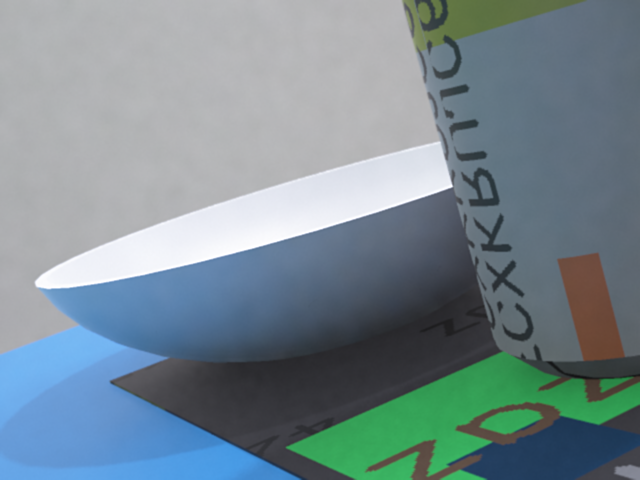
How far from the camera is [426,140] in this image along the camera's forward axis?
3.09m

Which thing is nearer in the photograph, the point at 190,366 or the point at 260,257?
the point at 260,257

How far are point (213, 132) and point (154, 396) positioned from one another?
283.5cm

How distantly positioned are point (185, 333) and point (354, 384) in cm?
4.4

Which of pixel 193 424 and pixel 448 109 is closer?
pixel 448 109

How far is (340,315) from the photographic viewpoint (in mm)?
253

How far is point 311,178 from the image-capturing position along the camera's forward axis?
15.39 inches

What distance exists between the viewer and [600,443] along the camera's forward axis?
17.0cm

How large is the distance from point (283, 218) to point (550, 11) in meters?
0.21

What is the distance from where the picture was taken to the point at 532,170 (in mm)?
189

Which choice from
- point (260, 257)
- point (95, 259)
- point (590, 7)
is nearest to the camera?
point (590, 7)

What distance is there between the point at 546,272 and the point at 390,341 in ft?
0.28

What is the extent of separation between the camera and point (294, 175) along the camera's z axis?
3106 mm

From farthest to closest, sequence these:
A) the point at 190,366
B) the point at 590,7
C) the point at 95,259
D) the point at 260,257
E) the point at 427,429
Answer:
1. the point at 95,259
2. the point at 190,366
3. the point at 260,257
4. the point at 427,429
5. the point at 590,7

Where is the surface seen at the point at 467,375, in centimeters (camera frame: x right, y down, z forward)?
(3.1, 2.9, 22.6)

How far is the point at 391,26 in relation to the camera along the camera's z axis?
3.05 m

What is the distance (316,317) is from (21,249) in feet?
9.88

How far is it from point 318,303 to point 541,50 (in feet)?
0.29

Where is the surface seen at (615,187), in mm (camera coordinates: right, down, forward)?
(51, -9, 183)

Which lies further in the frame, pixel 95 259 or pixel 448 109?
pixel 95 259

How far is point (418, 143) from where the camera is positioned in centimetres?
309.5

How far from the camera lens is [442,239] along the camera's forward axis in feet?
0.81

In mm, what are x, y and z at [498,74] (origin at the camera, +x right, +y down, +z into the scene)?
(32, -29, 188)
